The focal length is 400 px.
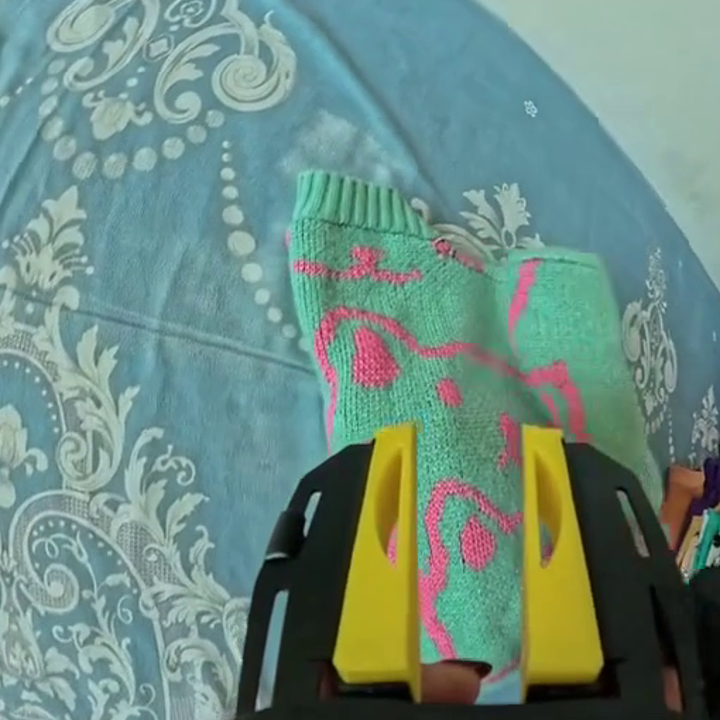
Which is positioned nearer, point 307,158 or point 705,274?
point 307,158

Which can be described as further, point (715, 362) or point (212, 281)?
point (715, 362)

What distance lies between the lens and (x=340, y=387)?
28.5cm

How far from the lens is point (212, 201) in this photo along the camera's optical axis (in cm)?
29.1

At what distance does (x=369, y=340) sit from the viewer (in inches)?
11.58

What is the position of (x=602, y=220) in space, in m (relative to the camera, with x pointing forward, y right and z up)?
(0.520, 0.350, 0.232)

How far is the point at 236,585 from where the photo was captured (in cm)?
26.6

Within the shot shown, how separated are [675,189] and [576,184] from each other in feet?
1.16

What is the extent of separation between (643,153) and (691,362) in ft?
1.53

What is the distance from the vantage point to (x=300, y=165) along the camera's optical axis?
32.2cm

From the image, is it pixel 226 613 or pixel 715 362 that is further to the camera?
pixel 715 362

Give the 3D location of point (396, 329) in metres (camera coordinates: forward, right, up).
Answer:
(0.311, 0.027, 0.024)

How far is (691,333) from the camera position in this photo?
68.3 centimetres

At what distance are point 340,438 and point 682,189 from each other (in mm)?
837

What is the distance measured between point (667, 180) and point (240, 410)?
2.783ft

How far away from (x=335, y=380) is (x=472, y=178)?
0.899 ft

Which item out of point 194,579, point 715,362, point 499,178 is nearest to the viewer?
point 194,579

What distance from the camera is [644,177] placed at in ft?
2.03

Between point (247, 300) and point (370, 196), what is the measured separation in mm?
130

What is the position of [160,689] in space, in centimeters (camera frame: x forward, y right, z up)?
(22.3, -17.7, -23.3)

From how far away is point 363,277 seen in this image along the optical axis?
0.32 meters

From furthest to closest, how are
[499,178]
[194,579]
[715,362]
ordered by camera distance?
[715,362] > [499,178] > [194,579]

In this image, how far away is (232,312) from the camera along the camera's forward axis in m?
0.29
